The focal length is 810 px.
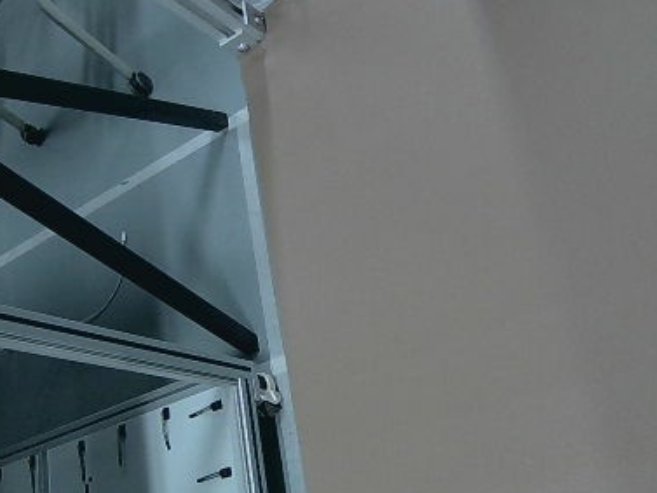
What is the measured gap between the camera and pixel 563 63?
1.840 ft

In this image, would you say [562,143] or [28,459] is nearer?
[562,143]

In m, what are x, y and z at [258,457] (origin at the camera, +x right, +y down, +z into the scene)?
(-0.130, 0.394, 1.492)

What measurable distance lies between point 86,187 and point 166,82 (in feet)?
1.14

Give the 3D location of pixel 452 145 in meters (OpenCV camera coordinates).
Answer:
(0.089, -0.072, 0.589)

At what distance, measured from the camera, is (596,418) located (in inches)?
18.83

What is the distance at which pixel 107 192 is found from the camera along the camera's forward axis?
80.94 inches

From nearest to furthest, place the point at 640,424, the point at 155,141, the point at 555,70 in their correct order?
the point at 640,424 → the point at 555,70 → the point at 155,141

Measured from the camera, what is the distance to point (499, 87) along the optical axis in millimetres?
582

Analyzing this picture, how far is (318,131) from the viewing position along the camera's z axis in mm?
654

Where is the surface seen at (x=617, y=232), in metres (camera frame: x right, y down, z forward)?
(0.178, -0.008, 0.506)

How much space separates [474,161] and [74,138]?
1.83 metres

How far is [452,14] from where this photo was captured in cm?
61.8

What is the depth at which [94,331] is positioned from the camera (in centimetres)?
123.7

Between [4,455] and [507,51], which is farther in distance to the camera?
[4,455]

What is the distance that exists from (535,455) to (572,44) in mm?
276

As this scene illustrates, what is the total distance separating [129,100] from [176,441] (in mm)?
689

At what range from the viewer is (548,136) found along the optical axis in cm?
55.1

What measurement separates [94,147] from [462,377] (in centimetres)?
179.3

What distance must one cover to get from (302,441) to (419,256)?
158 mm

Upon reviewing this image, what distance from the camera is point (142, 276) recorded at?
1441mm

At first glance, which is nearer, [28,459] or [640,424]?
[640,424]

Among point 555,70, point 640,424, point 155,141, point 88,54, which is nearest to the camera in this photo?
point 640,424
